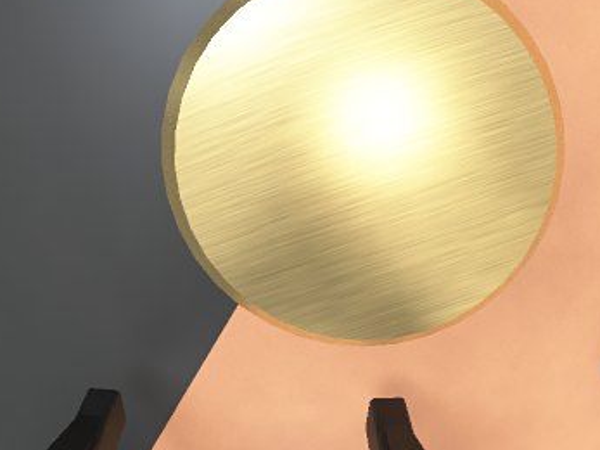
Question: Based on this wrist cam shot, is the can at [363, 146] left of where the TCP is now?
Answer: Nope.

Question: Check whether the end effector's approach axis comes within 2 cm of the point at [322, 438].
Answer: Nope.

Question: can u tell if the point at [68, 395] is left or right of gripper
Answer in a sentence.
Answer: The point at [68, 395] lies to the gripper's left.

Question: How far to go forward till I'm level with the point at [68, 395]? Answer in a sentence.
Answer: Along where the gripper points, the separation between its tips and the point at [68, 395] is 2.2 cm.

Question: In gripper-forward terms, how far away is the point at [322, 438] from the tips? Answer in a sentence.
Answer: Ignoring sideways offset, the point at [322, 438] is ahead of the fingertips along the gripper's pointing direction by 1.5 cm.

